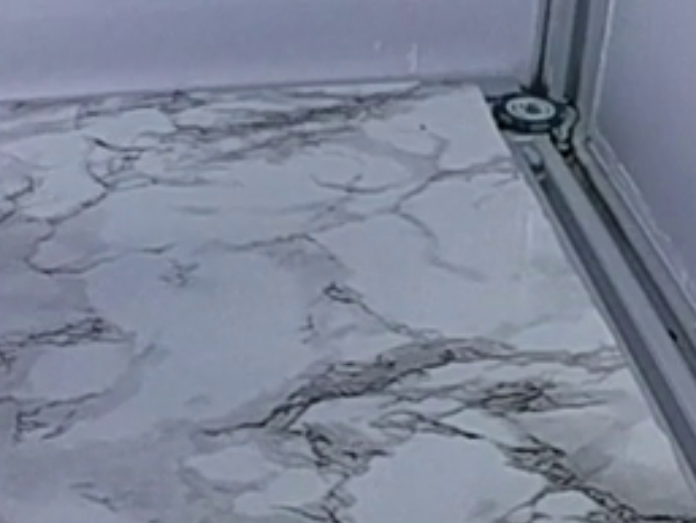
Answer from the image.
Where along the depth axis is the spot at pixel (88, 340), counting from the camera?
31.9 centimeters

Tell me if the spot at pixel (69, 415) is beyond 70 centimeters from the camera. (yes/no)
No

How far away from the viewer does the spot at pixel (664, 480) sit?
26.8 centimeters

